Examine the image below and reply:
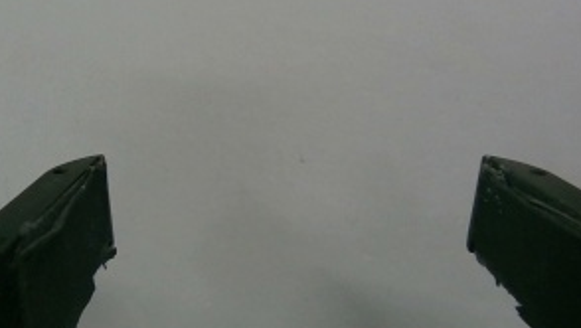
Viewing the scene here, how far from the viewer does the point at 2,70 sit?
0.16m

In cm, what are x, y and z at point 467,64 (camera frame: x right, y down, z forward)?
(7.5, -4.3, 19.0)

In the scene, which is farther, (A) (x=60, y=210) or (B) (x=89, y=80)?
(B) (x=89, y=80)

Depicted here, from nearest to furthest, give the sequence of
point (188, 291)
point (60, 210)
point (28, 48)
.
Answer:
point (60, 210), point (188, 291), point (28, 48)

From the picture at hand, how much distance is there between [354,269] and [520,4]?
0.16 metres

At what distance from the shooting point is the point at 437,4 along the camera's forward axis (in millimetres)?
210

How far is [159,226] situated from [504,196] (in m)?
0.10

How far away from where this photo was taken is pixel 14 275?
0.06 meters

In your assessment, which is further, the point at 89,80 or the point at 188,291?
the point at 89,80

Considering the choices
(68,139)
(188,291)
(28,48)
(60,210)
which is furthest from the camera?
(28,48)

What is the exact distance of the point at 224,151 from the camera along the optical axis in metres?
0.15

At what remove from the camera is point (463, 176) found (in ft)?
0.52

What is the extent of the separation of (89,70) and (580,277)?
6.63 inches

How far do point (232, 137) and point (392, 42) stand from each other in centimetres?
8.7

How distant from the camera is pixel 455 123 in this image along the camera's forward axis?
0.564 ft

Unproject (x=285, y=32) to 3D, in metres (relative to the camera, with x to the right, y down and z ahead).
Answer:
(-0.002, -0.058, 0.190)

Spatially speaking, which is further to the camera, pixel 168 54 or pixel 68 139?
pixel 168 54

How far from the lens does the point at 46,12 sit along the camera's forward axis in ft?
0.60

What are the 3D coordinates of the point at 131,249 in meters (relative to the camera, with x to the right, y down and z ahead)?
(-0.050, 0.027, 0.131)

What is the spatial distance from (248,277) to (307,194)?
0.115 ft

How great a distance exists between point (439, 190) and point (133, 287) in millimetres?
106

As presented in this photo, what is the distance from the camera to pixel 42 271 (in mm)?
65

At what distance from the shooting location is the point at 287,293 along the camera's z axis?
13.0 cm
